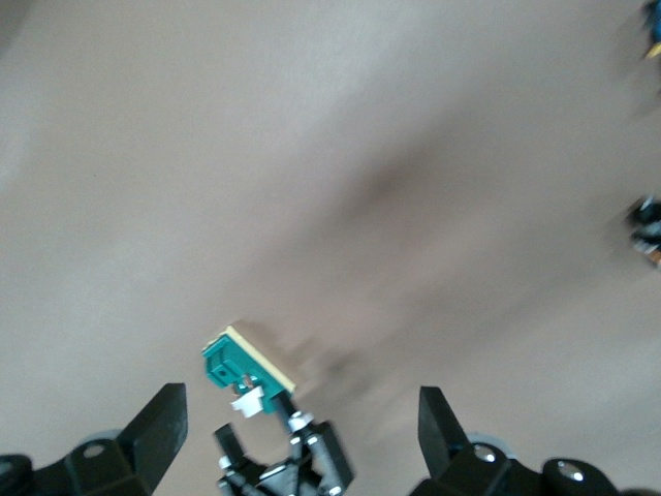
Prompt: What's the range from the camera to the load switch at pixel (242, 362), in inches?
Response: It's about 18.7 inches away.

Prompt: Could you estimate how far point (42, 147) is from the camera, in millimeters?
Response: About 431 millimeters.

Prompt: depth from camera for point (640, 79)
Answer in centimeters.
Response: It's about 35.4 centimeters away.

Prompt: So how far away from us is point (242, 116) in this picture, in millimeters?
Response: It's about 400 millimeters away.

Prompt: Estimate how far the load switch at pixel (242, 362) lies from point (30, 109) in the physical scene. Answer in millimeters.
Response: 357 millimeters or so.

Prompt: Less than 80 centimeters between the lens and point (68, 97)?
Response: Yes

